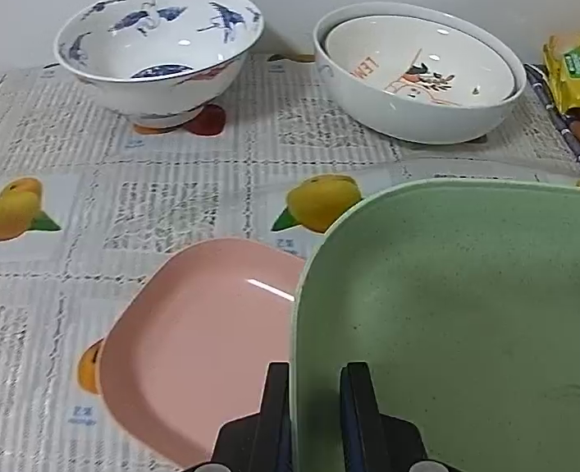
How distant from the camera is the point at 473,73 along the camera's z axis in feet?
1.535

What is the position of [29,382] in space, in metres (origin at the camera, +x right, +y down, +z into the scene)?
(-0.162, 0.088, 0.273)

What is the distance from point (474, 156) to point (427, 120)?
0.269 ft

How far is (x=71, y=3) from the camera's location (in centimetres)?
46.1

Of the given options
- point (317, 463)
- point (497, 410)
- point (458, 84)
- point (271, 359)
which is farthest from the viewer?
point (458, 84)

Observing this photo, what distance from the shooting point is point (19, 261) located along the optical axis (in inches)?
12.95

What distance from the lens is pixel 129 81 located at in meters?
0.339

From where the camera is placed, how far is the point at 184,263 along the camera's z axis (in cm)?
30.8

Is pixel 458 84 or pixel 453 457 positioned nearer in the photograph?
pixel 453 457

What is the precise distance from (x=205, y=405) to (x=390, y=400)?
6.54 inches

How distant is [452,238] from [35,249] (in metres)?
0.302

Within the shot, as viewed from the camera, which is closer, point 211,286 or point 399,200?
point 399,200

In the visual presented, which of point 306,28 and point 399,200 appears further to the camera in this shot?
point 306,28

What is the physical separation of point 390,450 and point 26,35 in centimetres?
56.6

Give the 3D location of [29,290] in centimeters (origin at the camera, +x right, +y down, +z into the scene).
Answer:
(-18.0, 3.6, 31.4)

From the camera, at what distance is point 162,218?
0.361m

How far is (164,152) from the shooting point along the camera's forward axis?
1.341ft

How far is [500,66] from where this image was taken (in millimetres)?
441

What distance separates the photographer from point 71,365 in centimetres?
28.4

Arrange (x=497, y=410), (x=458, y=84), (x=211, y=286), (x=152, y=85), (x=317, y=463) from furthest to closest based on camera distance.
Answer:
(x=458, y=84)
(x=152, y=85)
(x=211, y=286)
(x=497, y=410)
(x=317, y=463)

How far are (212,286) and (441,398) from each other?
203 mm

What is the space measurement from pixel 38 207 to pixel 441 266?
1.067 feet

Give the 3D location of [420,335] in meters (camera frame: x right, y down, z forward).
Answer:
(0.038, 0.029, 0.141)
